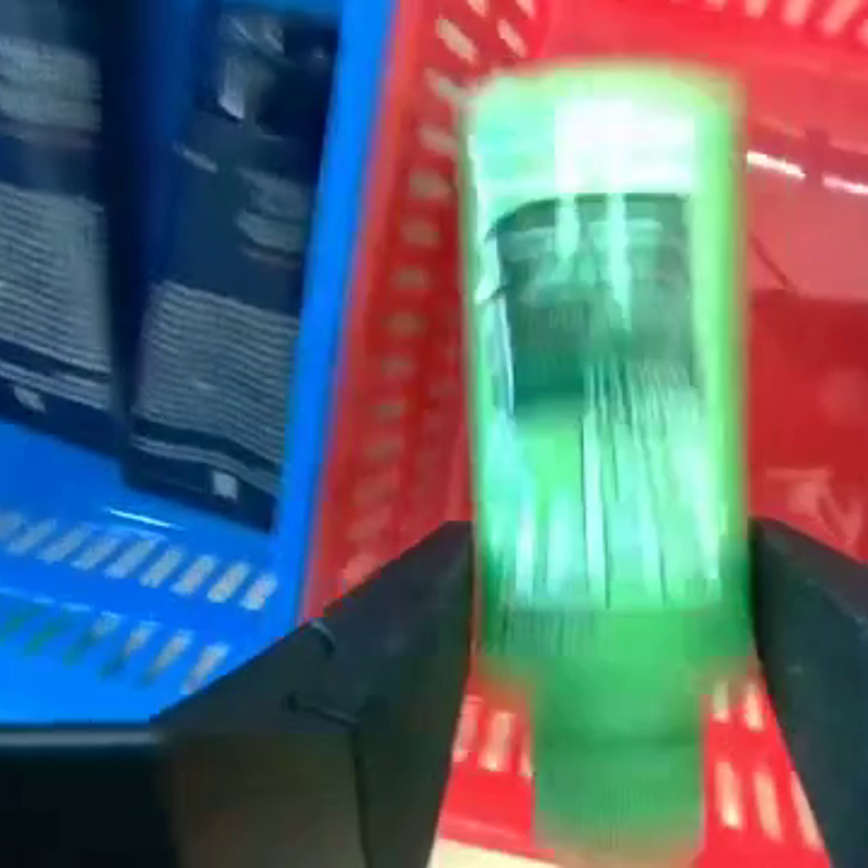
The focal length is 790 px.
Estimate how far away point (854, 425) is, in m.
0.17
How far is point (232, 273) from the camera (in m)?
0.14
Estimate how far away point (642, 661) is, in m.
0.09
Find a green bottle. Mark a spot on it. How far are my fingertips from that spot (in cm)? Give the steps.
Where the fingertips would meet: at (627, 567), depth ≈ 10.9 cm
Green bottle: at (599, 141), depth ≈ 8.9 cm
Ahead = object depth - fingertip depth = 8.9 - 10.9 = -2.0 cm
Right of the fingertips ≈ -0.5 cm
Down from the fingertips ≈ -5.2 cm
Straight-line distance = √(ahead² + right² + down²) = √((-2.0)² + (-0.5)² + (-5.2)²) = 5.6 cm
